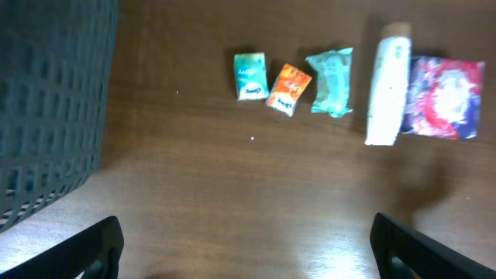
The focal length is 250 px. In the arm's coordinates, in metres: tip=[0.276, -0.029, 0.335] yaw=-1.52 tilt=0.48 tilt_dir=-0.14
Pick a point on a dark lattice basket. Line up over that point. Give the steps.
Dark lattice basket: at (57, 32)
Going straight down, the gripper lands at: (228, 162)
Gap right in the picture: about -0.174 m
Gap up in the picture: about 0.142 m
Picture right, in the arm's axes = (cos(yaw), sin(yaw)) = (cos(-1.52), sin(-1.52)) = (0.051, -0.999)
Picture up, in the arm's axes = (-sin(yaw), cos(yaw)) = (0.999, 0.051)
Move = gap right * picture right + gap up * picture up = -0.174 * (0.051, -0.999) + 0.142 * (0.999, 0.051) = (0.133, 0.181) m
New position = tip + move = (0.276, -0.029) + (0.133, 0.181) = (0.409, 0.152) m
Length of the move = sqrt(0.133^2 + 0.181^2) = 0.225 m
Lined up to begin with (within 0.02 m)? 0.225 >= 0.02, so no
